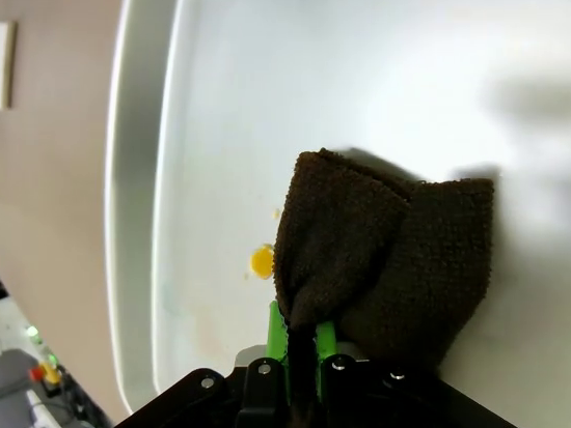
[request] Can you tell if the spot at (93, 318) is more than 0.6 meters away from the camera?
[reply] nope
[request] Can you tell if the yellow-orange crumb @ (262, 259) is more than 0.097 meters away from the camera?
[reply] yep
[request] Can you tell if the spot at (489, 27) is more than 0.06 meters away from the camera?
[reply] yep
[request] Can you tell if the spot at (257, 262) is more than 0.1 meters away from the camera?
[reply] yep
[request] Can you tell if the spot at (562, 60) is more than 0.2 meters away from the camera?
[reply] nope
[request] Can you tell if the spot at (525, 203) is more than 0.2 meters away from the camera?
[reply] nope
